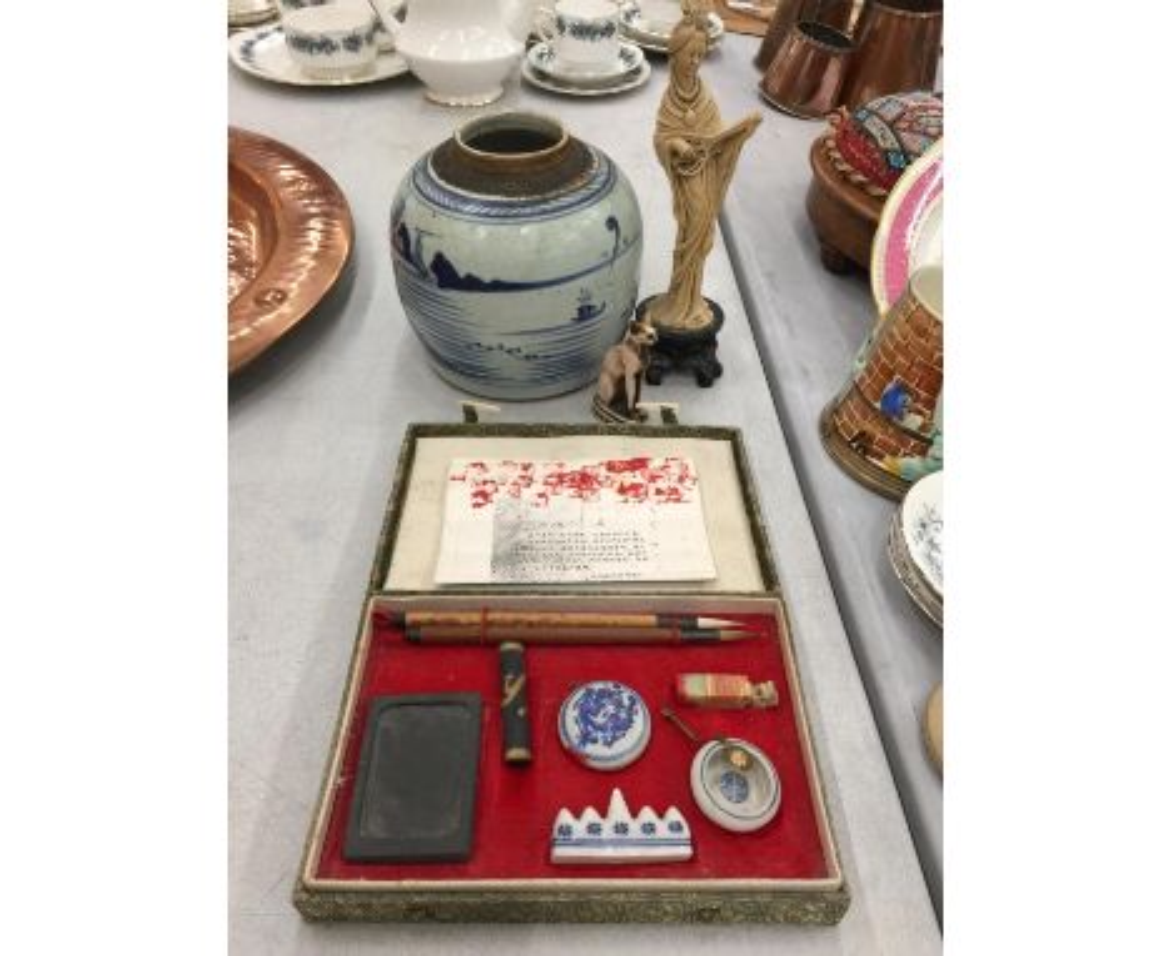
Q: Guess the length of the hinged box lid seen at 571,444.
(A) 93 mm
(B) 242 mm
(C) 150 mm
(D) 58 mm
A: (B) 242 mm
Q: Planning a pinch grasp on the calligraphy brush seen at 556,619: how wide is it in millimeters?
A: 9 mm.
Q: Need to know how long the calligraphy brush seen at 556,619 is before moving on.
(A) 667 mm
(B) 1186 mm
(C) 375 mm
(D) 211 mm
A: (D) 211 mm
Q: Set the gripper width for the calligraphy set box: how wide is it?
(A) 78 mm
(B) 262 mm
(C) 143 mm
(D) 43 mm
A: (B) 262 mm
